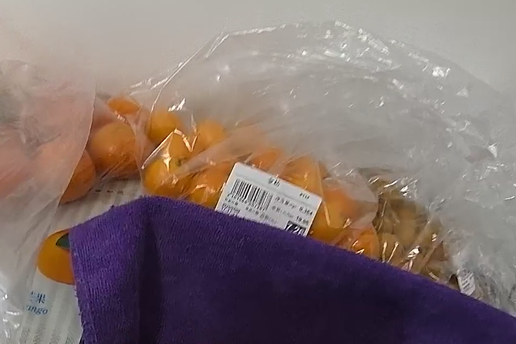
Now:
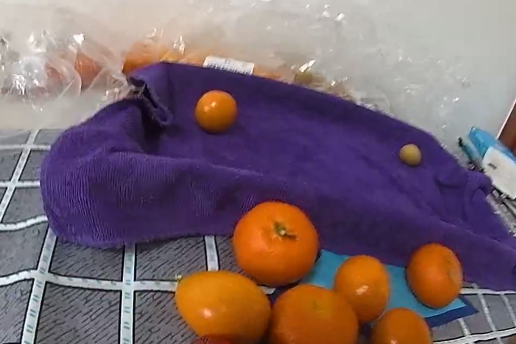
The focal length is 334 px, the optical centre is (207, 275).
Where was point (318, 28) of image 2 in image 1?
[423, 116]
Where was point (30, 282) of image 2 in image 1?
out of view
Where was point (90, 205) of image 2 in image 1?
out of view
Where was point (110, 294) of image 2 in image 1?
out of view
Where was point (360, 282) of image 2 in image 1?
out of view
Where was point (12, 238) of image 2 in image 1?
out of view
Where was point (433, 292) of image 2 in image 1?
out of view
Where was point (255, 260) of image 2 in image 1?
out of view
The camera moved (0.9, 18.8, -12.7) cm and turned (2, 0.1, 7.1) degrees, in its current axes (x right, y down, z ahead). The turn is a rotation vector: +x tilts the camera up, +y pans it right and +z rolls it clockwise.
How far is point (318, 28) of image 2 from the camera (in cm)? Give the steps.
In image 1: (423, 116)
Lens distortion: too large to triangulate
Estimated depth ≈ 33.5 cm
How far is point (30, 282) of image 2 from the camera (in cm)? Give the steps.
In image 1: out of view, so can't triangulate
Estimated depth ≈ 14.1 cm
